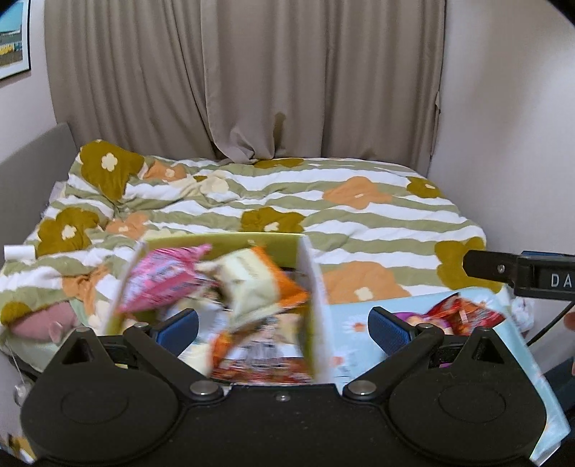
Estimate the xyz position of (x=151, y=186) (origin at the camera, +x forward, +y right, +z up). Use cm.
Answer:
(96.8, -54.4, 25.8)

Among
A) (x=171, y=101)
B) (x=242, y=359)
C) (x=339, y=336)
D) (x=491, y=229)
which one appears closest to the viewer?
(x=242, y=359)

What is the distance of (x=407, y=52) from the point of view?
3.111 feet

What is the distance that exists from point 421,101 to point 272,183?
3.044 ft

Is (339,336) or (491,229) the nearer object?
(339,336)

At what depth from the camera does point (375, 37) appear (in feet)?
3.008

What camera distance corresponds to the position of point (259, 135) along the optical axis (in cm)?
123.2

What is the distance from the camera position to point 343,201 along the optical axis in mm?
990

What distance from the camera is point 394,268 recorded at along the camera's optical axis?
73.2cm

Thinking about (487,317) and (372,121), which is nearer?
(487,317)

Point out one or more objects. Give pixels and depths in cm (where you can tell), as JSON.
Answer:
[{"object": "white roll", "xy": [18, 252]}, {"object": "pink bag", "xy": [158, 280], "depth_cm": 27.7}, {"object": "striped flowered duvet", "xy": [323, 201], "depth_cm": 99.3}, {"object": "cream-and-orange bag", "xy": [259, 280], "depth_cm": 29.1}, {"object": "red bag", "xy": [464, 316], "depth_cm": 31.7}, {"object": "yellow-green box", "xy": [308, 266], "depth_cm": 34.9}]

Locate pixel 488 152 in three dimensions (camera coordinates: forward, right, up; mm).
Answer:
(846, 868, 419)

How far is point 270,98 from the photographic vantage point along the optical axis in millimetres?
1114

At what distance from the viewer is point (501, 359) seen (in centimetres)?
6.3

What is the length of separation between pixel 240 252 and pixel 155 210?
0.790m

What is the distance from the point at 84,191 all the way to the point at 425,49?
1.726 metres

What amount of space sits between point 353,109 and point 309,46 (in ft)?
1.298

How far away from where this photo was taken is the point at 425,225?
88.1cm
